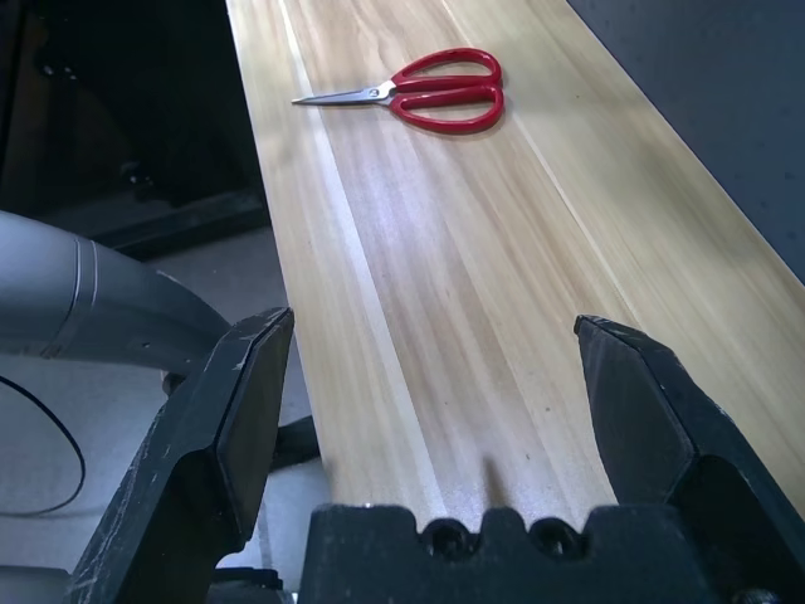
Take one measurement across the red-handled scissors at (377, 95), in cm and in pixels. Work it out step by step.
Actual span ≈ 16.3 cm
Edge pixels: (293, 102), (499, 87)
Span in pixels = √((499 − 293)² + (102 − 87)²) = 207 px
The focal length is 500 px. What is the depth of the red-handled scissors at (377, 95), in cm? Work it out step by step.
Depth = focal length × actual span ÷ span in pixels = 500 × 16.3 ÷ 207 = 39.4 cm
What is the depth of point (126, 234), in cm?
106.6
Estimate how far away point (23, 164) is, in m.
1.318
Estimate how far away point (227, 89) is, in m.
0.871
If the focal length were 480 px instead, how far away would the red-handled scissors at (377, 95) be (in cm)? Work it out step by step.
Depth = focal length × actual span ÷ span in pixels = 480 × 16.3 ÷ 207 = 37.8 cm
